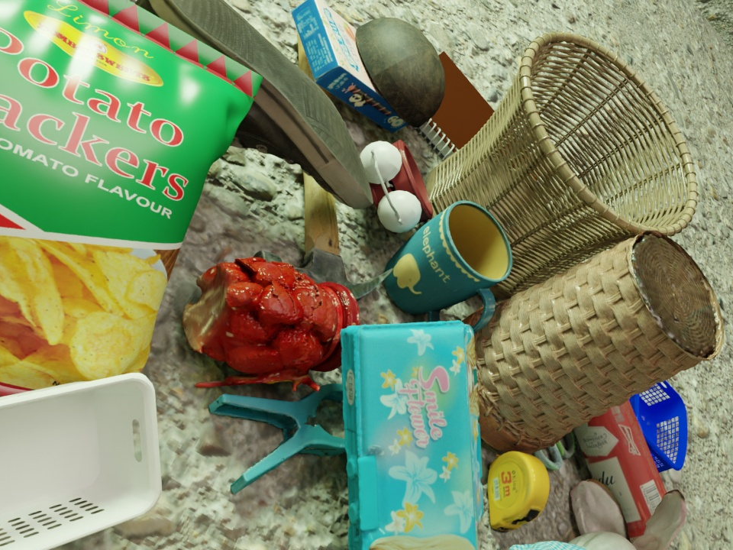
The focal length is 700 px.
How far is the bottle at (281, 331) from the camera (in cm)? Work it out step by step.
Endpoints: (182, 324), (359, 324)
True size ≈ 12.7 cm
Apparent size = 359 - 182 = 177 px
Distance = focal length · true size / apparent size = 700 · 12.7 / 177 = 50.2 cm
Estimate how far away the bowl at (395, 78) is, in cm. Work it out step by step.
Endpoints: (372, 20), (430, 118)
True size ≈ 12.2 cm
Apparent size = √((430 - 372)² + (118 - 20)²) = 114 px
Distance = focal length · true size / apparent size = 700 · 12.2 / 114 = 74.9 cm
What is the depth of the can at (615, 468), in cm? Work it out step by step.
Endpoints: (594, 417), (643, 532)
True size ≈ 13.2 cm
Apparent size = √((643 - 594)² + (532 - 417)²) = 125 px
Distance = focal length · true size / apparent size = 700 · 13.2 / 125 = 73.9 cm
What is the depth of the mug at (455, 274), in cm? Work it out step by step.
Endpoints: (467, 200), (419, 314)
True size ≈ 11.5 cm
Apparent size = √((467 - 419)² + (314 - 200)²) = 124 px
Distance = focal length · true size / apparent size = 700 · 11.5 / 124 = 64.9 cm
